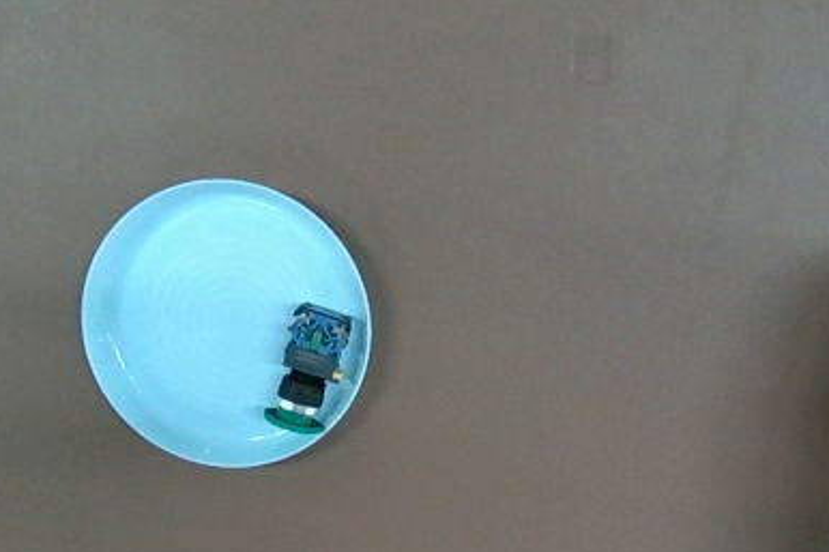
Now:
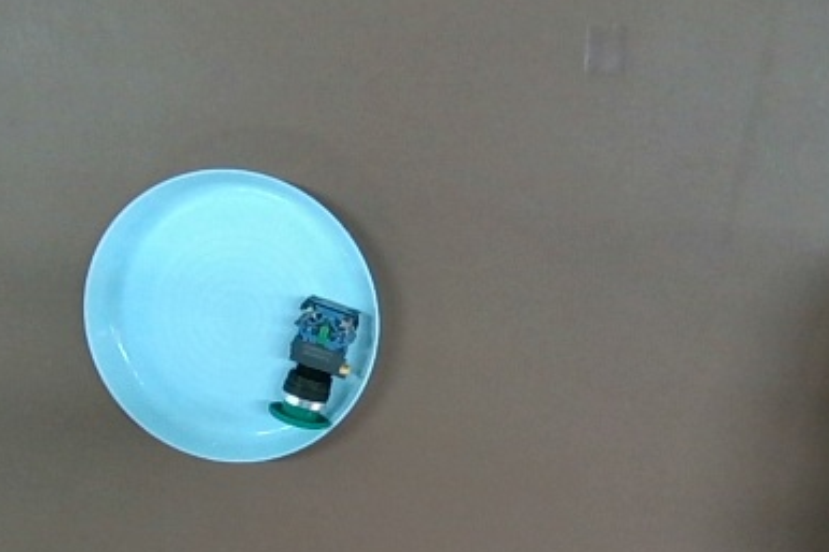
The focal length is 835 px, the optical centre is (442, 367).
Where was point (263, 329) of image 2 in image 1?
[257, 336]
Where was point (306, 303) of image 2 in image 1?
[299, 310]
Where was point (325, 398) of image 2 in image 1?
[319, 403]
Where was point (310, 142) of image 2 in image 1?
[302, 152]
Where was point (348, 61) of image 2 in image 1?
[339, 72]
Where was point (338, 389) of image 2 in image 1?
[331, 394]
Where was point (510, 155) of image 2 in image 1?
[498, 162]
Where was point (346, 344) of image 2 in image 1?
[339, 349]
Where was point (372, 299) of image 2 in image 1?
[364, 305]
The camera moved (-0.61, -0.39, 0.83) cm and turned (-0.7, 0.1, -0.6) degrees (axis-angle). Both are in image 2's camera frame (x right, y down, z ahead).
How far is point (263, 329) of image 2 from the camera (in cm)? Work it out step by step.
Match in image 1: (257, 336)
Lens distortion: small
Corrected for the turn = (257, 336) rotated by (0.7, -0.1, 0.6) degrees = (256, 324)
Disparity in x = 256 - 263 = -7 px, too small to triangulate
Depth ≈ 52.7 cm
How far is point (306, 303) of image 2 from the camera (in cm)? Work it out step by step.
Match in image 1: (299, 310)
Lens distortion: small
Corrected for the turn = (299, 310) rotated by (0.7, -0.1, 0.6) degrees = (298, 298)
Disparity in x = 298 - 306 = -8 px, too small to triangulate
Depth ≈ 50.8 cm
